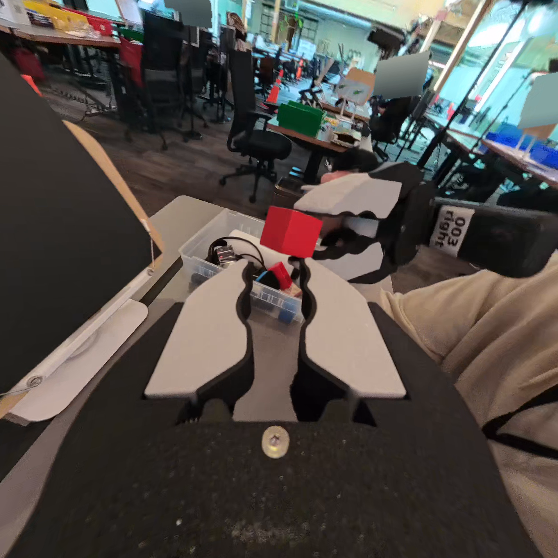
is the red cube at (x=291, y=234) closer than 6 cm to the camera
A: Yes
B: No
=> B: No
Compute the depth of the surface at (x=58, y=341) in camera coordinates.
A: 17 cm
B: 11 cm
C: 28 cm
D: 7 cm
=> C: 28 cm
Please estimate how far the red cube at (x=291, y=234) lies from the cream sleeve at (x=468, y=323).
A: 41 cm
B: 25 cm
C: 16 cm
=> A: 41 cm
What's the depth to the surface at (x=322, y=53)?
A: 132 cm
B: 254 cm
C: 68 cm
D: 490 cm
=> D: 490 cm
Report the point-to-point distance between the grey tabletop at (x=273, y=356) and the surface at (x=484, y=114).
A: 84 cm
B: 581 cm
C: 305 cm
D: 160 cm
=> B: 581 cm
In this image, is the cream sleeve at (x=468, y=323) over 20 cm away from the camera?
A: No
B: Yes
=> B: Yes
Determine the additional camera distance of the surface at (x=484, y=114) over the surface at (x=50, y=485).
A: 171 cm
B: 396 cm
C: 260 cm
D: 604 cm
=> B: 396 cm
